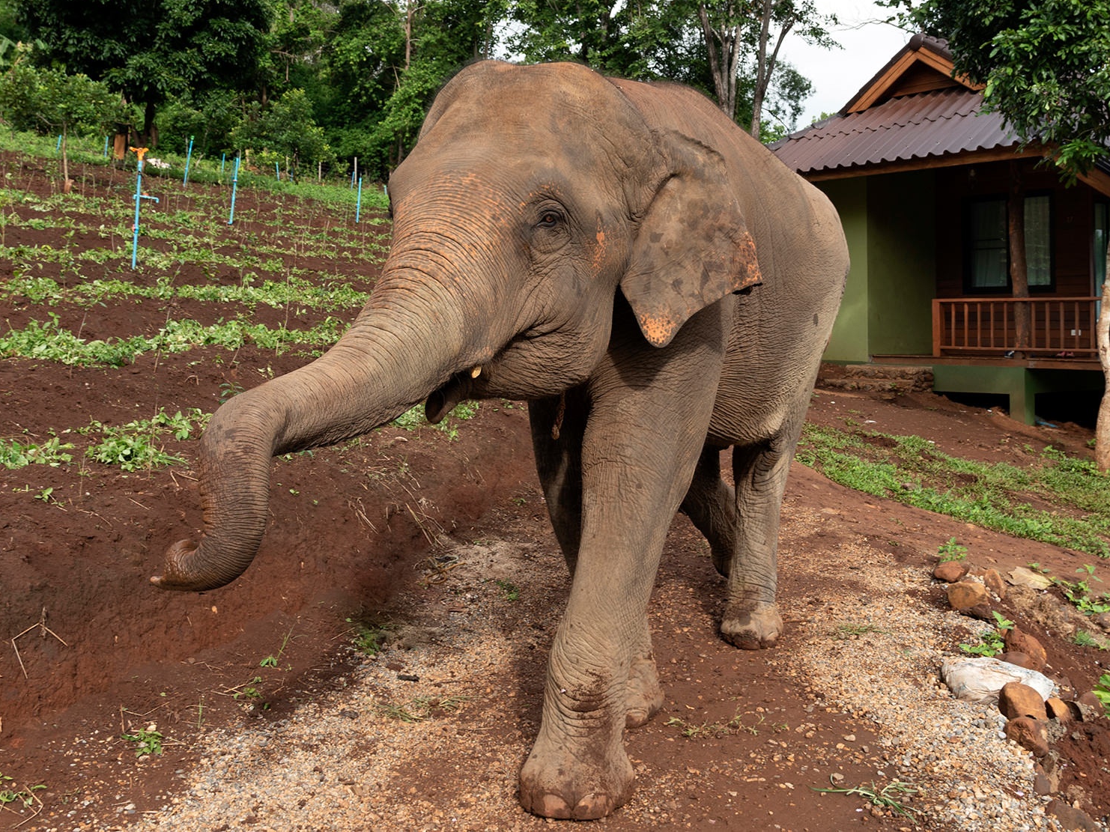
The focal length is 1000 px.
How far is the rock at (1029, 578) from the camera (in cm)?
657.4
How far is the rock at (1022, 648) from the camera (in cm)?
512.5
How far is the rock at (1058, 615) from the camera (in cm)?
612.5
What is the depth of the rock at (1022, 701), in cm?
444.5
